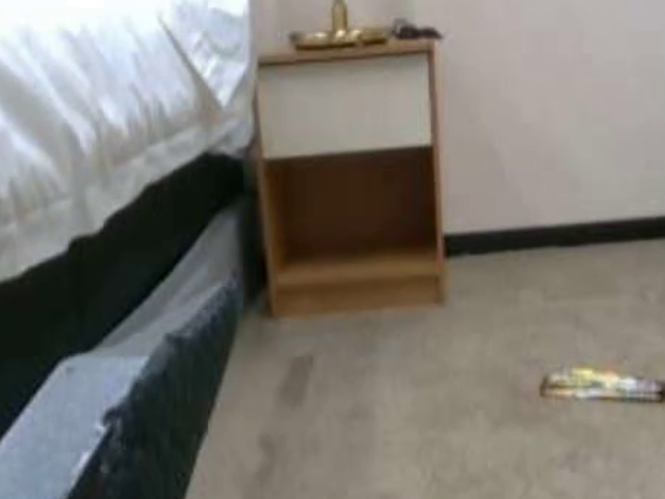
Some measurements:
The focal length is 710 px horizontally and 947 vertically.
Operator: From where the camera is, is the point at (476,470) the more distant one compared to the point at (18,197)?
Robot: Yes
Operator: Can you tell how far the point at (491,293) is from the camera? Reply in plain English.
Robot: The point at (491,293) is at a depth of 164.1 centimetres.
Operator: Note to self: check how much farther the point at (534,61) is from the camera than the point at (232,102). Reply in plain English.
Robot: Along the viewing axis, the point at (534,61) lies beyond the point at (232,102) by 49.8 centimetres.
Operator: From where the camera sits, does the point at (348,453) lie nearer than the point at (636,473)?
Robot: No
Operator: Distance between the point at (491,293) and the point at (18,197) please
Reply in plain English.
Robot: A straight line from the point at (491,293) to the point at (18,197) would be 113.6 centimetres long.
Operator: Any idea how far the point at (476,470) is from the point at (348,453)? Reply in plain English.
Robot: Between the point at (476,470) and the point at (348,453), the distance is 20.7 centimetres.
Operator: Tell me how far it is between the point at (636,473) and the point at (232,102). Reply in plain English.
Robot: In the real scene, the point at (636,473) and the point at (232,102) are separated by 83.8 centimetres, point to point.
